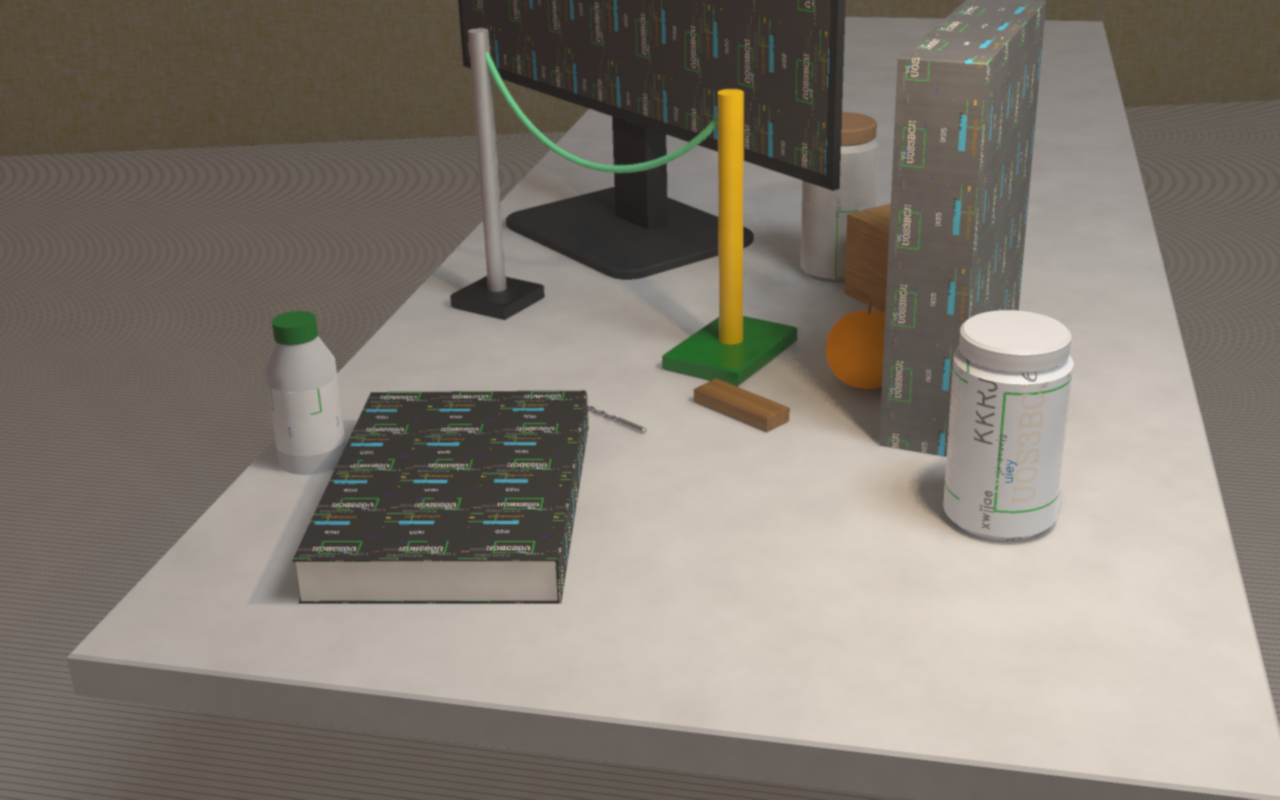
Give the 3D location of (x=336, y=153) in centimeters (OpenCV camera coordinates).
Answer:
(-79.7, -64.7, 394.2)

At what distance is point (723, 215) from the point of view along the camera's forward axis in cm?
115.9

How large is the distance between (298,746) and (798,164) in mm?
938

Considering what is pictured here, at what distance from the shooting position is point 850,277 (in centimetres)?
132.0

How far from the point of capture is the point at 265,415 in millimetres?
2536

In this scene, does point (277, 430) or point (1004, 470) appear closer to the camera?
point (1004, 470)

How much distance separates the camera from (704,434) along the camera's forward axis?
1095mm

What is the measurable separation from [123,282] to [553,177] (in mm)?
1755

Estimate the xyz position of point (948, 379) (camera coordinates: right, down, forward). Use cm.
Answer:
(21.1, -1.4, 102.8)

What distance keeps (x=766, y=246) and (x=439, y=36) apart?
2695mm

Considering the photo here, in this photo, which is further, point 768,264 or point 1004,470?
point 768,264

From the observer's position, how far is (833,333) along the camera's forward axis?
1142 millimetres

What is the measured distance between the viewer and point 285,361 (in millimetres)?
1024

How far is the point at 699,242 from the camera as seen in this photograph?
143.6 centimetres

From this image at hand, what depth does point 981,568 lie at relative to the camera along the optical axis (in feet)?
3.03

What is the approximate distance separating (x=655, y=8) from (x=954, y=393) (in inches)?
22.39

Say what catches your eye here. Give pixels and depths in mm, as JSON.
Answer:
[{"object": "bottle", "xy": [304, 396], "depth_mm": 1030}, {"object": "box", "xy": [955, 202], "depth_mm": 974}]
